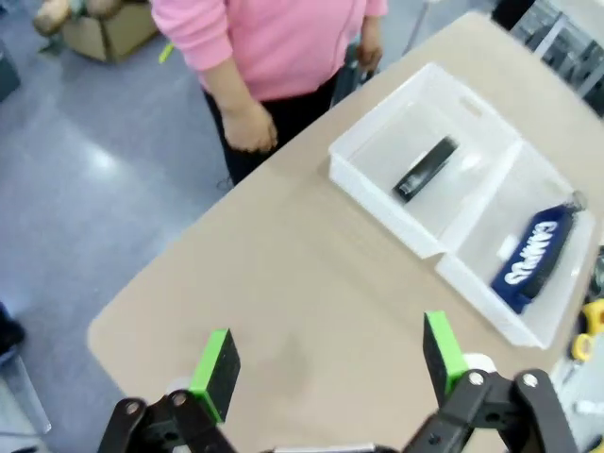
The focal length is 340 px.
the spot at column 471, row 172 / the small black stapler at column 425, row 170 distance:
129 mm
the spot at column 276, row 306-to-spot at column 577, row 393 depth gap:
111 mm
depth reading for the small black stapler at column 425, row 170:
493 mm
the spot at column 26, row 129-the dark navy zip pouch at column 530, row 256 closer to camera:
the dark navy zip pouch at column 530, row 256
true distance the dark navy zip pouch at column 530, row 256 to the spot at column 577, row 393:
452 mm
